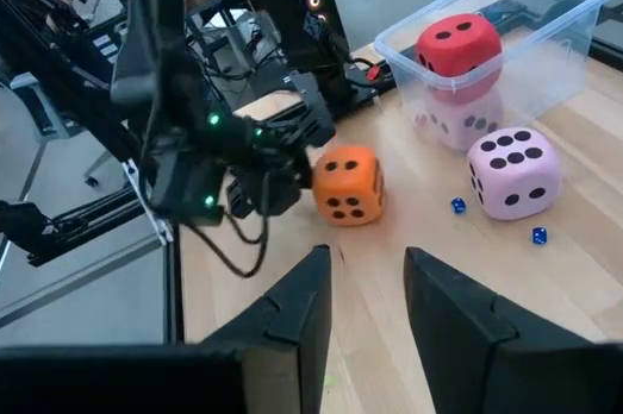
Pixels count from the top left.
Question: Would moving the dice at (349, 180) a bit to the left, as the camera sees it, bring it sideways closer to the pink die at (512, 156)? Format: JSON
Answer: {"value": "no"}

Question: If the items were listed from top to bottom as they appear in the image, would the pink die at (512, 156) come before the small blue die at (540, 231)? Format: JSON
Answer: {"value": "yes"}

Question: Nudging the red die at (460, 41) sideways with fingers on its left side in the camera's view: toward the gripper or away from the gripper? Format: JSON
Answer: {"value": "away from the gripper"}

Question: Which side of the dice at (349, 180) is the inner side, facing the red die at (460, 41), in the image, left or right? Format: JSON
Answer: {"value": "right"}

